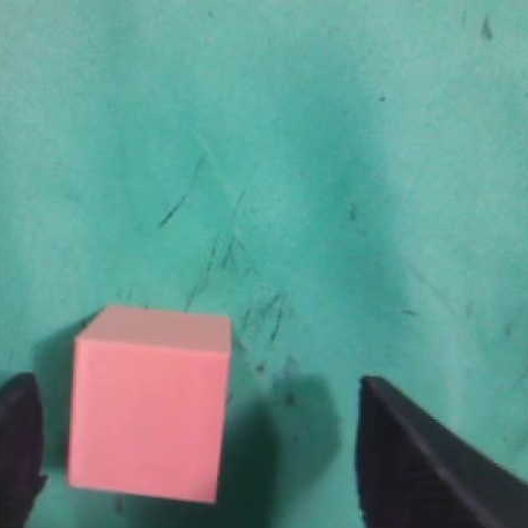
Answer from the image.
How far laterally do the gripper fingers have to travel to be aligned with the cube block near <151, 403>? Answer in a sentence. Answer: For the fingers to line up with the cube block near <151, 403>, the hand should shift 9 millimetres to the left.
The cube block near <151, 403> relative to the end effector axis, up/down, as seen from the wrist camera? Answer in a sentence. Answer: In the wrist view, the vertical jog that puts the tool tip in line with the cube block near <151, 403> is 2 millimetres down.
